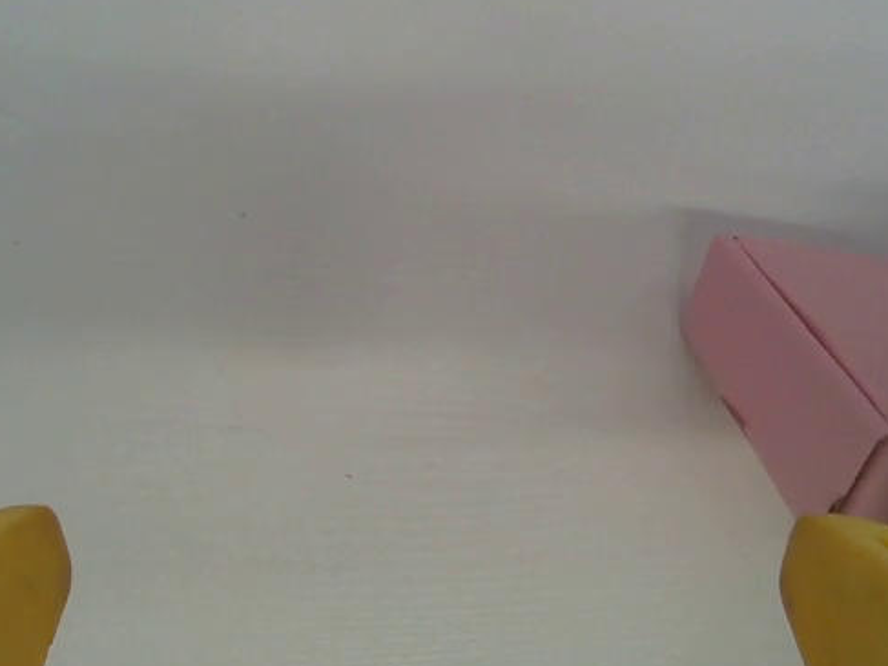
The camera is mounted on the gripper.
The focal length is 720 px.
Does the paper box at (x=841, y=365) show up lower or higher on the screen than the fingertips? higher
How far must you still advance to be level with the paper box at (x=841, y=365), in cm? 7
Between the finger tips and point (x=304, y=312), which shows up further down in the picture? the finger tips
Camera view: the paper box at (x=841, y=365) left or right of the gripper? right
